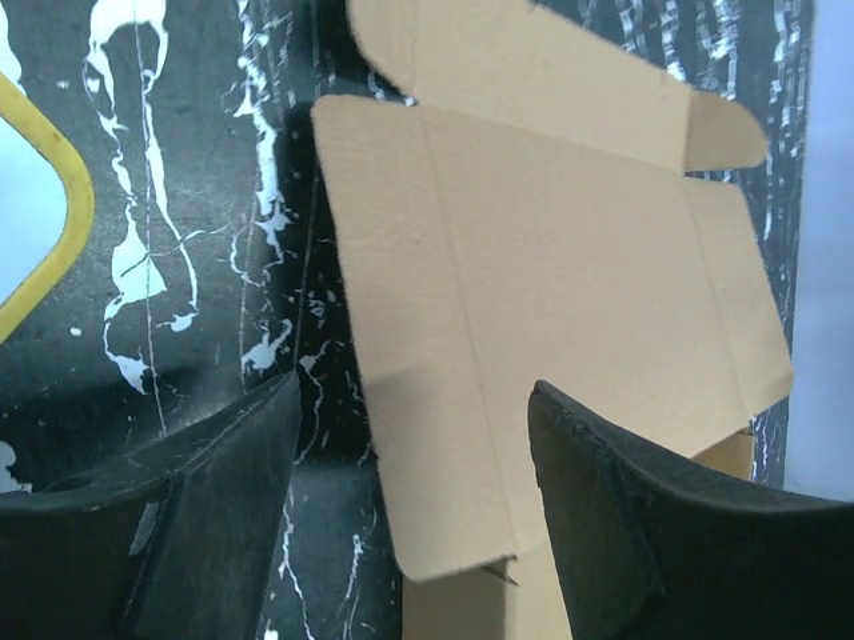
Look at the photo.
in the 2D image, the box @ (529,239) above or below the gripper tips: above
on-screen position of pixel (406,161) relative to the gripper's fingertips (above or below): above
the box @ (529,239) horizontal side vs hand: right
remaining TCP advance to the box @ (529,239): 9 cm
